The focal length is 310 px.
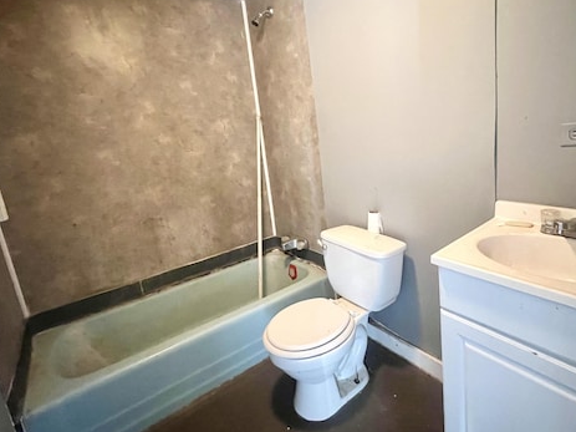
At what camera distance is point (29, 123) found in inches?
69.9

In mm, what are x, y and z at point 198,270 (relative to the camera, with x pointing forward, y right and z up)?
(2356, -613, -370)

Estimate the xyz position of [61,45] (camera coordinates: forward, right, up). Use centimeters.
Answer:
(177, -121, 94)

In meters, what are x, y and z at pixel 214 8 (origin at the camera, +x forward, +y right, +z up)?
(2.09, -0.50, 1.47)

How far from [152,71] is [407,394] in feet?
7.67

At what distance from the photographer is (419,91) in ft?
4.00

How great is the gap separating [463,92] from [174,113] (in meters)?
1.77

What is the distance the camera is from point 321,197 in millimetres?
2001

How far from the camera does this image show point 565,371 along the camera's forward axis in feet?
2.26

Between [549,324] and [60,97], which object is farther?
[60,97]

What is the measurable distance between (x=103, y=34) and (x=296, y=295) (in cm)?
191

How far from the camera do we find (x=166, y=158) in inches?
83.9

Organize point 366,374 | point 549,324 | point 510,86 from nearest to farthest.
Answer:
1. point 549,324
2. point 510,86
3. point 366,374

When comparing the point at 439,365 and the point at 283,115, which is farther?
the point at 283,115

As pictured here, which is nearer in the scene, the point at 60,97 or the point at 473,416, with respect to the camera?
the point at 473,416

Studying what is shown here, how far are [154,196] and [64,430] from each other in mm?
1201

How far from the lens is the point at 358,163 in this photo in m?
1.64

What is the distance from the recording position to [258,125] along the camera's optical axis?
2342mm

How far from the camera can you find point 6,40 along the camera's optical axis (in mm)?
1662

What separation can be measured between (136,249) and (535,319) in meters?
2.12

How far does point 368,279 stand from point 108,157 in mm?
1683

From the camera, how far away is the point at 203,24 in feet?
6.83

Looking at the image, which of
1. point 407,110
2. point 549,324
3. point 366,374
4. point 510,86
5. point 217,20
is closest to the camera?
point 549,324
